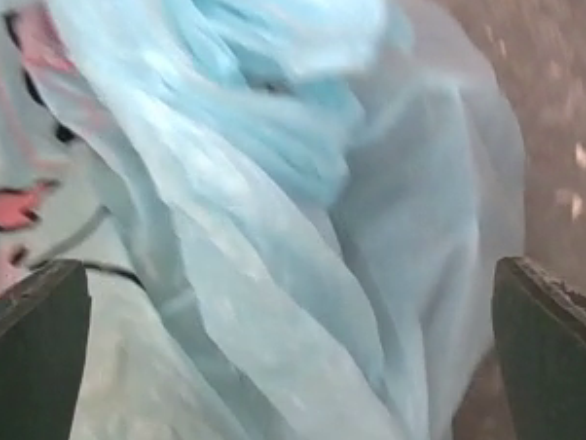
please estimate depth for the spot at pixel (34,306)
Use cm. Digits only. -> 12.0
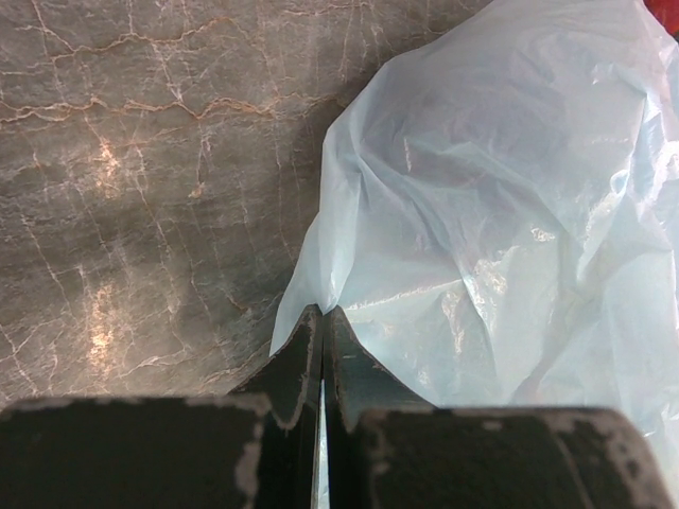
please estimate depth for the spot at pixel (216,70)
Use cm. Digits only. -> 15.4
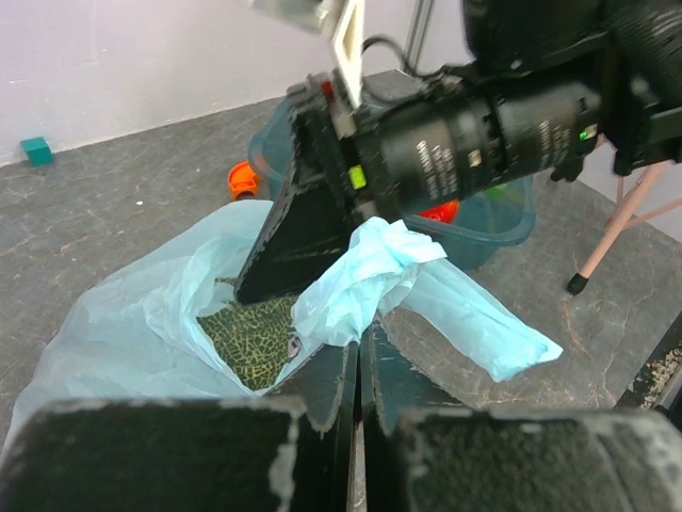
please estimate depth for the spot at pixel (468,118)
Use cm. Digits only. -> 21.0
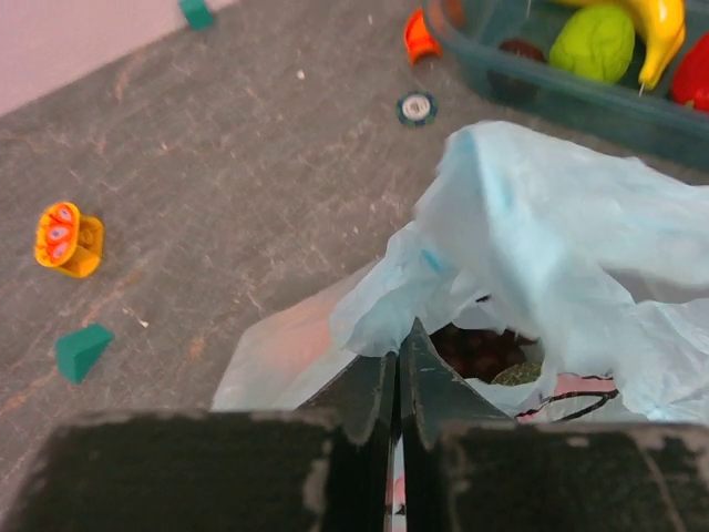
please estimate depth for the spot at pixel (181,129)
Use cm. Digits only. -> 51.4
